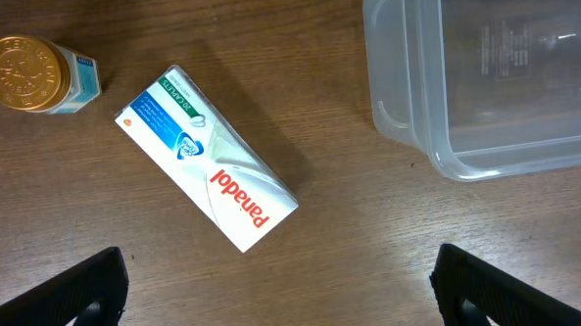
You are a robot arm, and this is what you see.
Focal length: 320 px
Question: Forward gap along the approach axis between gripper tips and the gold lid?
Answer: about 0.093 metres

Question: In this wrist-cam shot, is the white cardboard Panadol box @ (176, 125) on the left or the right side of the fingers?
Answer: left

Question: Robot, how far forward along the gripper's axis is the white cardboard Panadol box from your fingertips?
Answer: about 0.112 metres

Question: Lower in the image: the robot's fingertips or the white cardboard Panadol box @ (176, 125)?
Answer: the robot's fingertips

